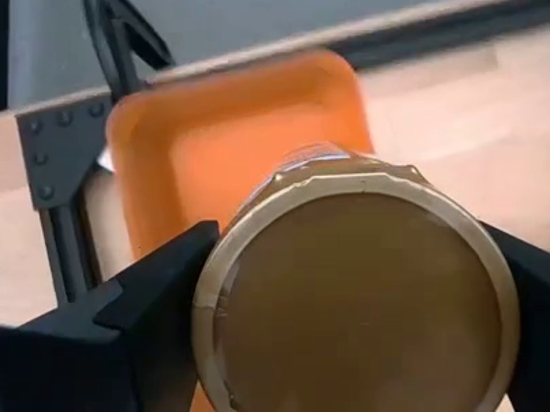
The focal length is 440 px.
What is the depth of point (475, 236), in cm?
7.9
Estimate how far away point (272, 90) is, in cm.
24.2
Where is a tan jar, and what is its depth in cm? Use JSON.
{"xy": [355, 303], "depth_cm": 7.9}
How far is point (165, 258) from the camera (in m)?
0.084
